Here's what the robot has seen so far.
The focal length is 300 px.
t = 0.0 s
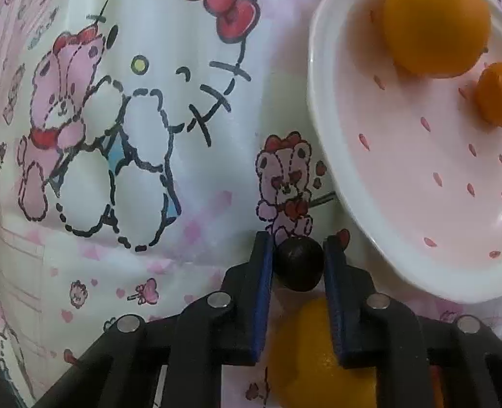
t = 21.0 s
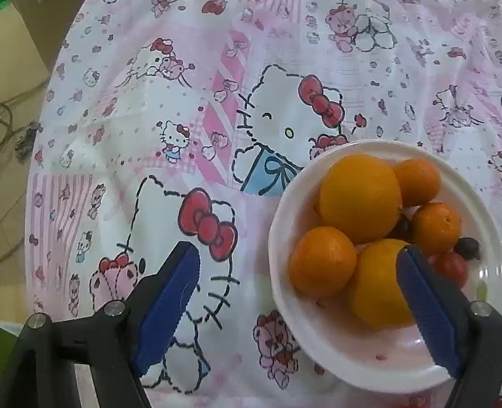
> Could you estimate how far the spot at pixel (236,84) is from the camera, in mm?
249
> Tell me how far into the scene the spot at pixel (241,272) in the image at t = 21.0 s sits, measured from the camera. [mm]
188
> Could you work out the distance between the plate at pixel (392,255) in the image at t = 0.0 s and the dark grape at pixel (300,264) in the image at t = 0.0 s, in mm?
35
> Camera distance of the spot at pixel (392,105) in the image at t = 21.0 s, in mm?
251
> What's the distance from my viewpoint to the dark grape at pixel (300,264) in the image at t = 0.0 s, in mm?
112
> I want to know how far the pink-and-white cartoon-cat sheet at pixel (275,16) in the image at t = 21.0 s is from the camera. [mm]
290
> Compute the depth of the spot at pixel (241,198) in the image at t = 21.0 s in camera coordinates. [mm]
215
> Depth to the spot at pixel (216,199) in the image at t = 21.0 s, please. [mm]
202
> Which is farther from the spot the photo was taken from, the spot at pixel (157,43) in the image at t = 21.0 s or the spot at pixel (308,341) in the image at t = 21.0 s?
spot at pixel (157,43) in the image at t = 21.0 s
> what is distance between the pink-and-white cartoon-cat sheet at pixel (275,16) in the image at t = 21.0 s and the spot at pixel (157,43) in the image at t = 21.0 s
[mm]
139
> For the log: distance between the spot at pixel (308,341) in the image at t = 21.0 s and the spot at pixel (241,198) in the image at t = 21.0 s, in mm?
107
